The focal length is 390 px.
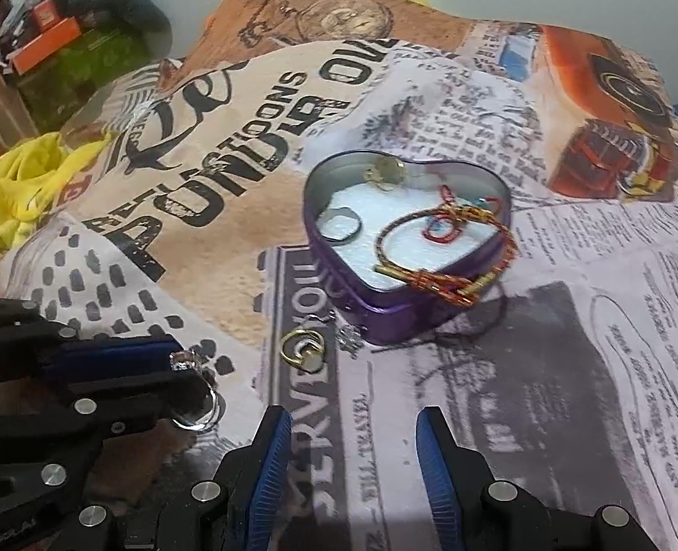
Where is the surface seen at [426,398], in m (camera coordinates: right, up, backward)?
(0.033, -0.045, -0.135)

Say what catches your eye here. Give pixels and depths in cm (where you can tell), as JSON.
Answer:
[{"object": "purple heart-shaped tin", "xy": [405, 236], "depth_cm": 17.5}, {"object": "silver ring", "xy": [339, 226]}, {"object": "gold-and-red bracelet", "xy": [443, 251]}, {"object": "gold ring", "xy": [386, 170]}, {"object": "blanket", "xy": [643, 348], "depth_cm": 13.4}]

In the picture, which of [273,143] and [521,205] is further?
[273,143]

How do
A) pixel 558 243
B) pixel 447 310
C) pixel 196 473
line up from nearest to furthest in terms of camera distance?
pixel 196 473 < pixel 447 310 < pixel 558 243

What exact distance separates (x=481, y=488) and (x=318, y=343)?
0.101 metres

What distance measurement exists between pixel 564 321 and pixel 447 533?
0.391 ft

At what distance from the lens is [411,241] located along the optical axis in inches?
6.73

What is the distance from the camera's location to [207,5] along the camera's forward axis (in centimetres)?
119.7

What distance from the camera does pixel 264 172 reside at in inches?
8.92

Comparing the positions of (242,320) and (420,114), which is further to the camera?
(420,114)

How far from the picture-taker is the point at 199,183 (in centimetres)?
20.4

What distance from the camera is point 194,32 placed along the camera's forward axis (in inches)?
51.70

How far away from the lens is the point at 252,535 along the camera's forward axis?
5.9 centimetres

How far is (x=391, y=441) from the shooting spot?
12.5 cm

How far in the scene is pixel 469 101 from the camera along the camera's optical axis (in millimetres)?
252

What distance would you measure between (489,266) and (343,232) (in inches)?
2.60

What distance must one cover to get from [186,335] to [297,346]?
50mm

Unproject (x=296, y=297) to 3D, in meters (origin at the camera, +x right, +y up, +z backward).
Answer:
(-0.020, -0.010, -0.183)
